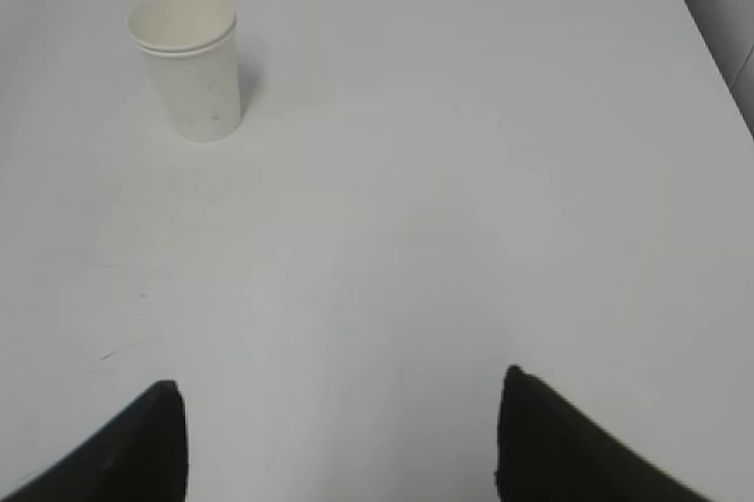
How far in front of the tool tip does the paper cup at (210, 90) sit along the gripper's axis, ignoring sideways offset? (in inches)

approx. 14.1 in

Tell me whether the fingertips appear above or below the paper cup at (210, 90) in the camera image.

below

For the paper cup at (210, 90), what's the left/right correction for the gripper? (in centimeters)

left: 8.5 cm

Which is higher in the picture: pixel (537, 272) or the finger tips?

pixel (537, 272)

